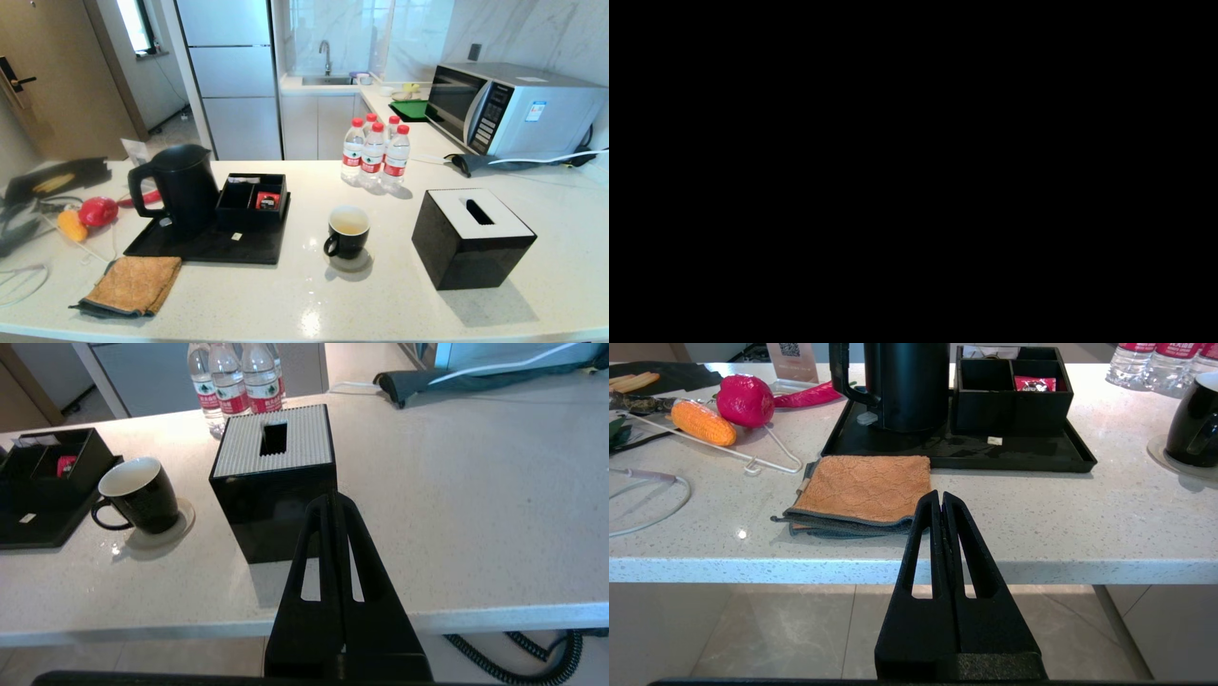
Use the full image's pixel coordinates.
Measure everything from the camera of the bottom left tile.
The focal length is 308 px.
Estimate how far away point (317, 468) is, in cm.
29.1
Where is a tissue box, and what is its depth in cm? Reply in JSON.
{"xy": [274, 477], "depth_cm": 30.2}
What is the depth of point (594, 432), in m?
0.525
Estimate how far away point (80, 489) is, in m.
0.550
